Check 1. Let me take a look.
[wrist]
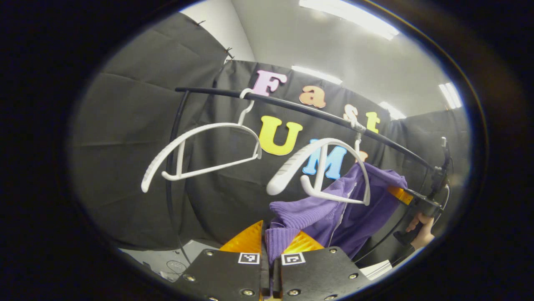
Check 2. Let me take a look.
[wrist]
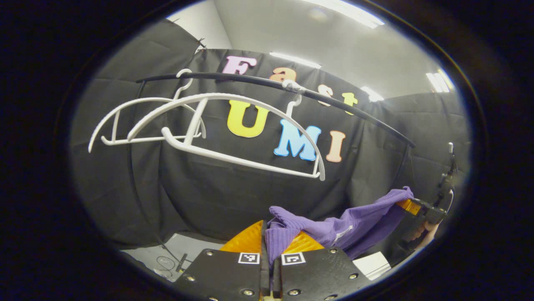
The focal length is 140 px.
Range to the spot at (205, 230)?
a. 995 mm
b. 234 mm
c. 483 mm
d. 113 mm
a

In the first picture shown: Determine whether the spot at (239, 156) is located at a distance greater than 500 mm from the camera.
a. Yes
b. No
a

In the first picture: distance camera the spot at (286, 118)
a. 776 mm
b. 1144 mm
b

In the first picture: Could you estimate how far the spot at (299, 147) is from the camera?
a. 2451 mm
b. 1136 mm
b

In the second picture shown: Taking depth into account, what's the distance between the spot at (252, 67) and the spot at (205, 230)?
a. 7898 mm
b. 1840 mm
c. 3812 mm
b

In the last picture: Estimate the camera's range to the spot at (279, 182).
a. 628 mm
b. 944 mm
b

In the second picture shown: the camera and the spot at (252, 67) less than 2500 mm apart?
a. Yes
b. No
a

